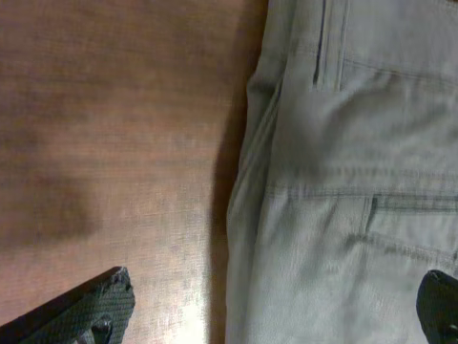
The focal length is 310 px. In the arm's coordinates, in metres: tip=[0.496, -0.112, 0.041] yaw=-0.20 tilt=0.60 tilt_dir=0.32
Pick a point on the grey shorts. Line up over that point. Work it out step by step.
Grey shorts: at (409, 176)
Where the gripper would land: (226, 243)
Offset right in the image ≈ 0.083 m
Offset up in the image ≈ 0.025 m
Image right, in the arm's axes = (cos(yaw), sin(yaw)) = (cos(-0.20), sin(-0.20)) = (0.980, -0.199)
Image up, in the arm's axes = (-sin(yaw), cos(yaw)) = (0.199, 0.980)
Move = offset right × image right + offset up × image up = 0.083 × (0.980, -0.199) + 0.025 × (0.199, 0.980) = (0.086, 0.008) m
Target = tip + move = (0.496, -0.112) + (0.086, 0.008) = (0.582, -0.104) m
Length of the move = √(0.086² + 0.008²) = 0.086 m
Lined up already (within 0.02 m)? 0.086 ≥ 0.02, so no
